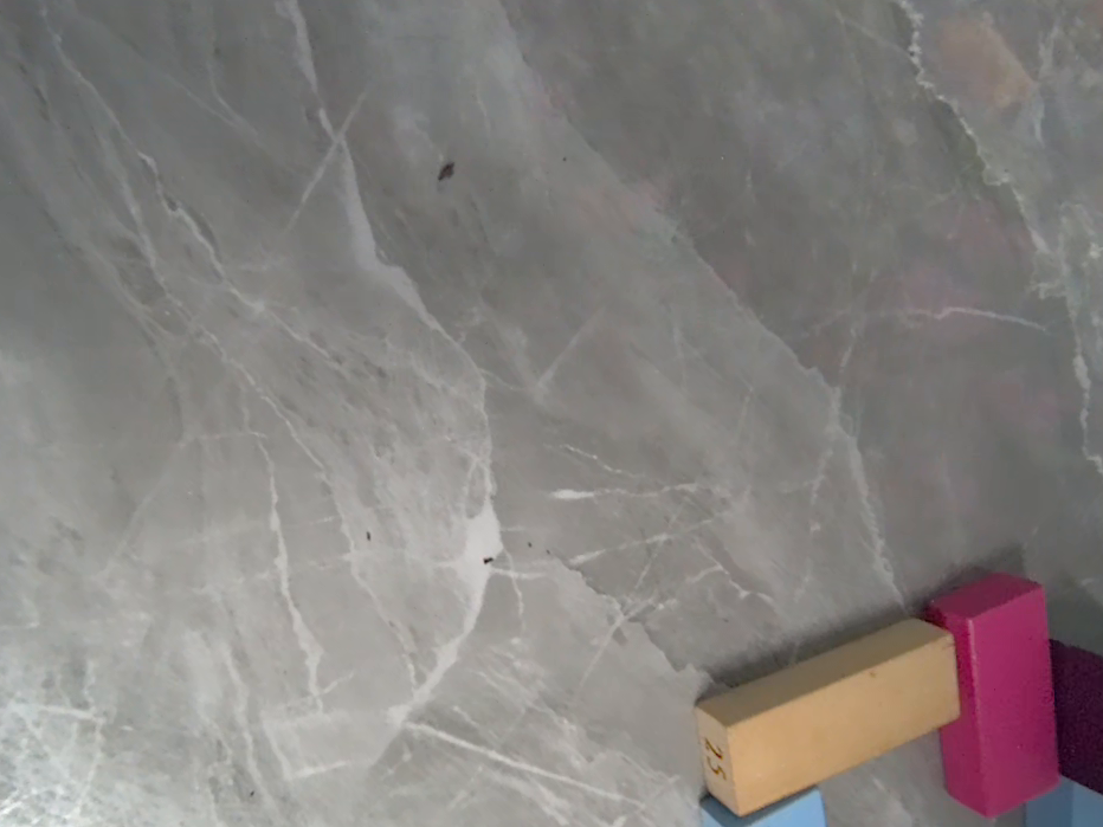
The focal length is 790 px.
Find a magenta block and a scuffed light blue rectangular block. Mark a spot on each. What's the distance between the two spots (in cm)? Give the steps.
Magenta block: pixel (998, 743), depth ≈ 23.0 cm
Scuffed light blue rectangular block: pixel (1076, 822), depth ≈ 24.4 cm
Gap across the image ≈ 4.3 cm
Depth gap = 24.4 - 23.0 = 1.4 cm
Distance = √(gap across the image² + depth gap²) = √(4.3² + 1.4²) = 4.5 cm
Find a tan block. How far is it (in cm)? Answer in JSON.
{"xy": [824, 714], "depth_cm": 21.0}
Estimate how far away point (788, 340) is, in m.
0.210
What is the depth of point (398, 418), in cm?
18.0
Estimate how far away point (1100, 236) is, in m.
0.241
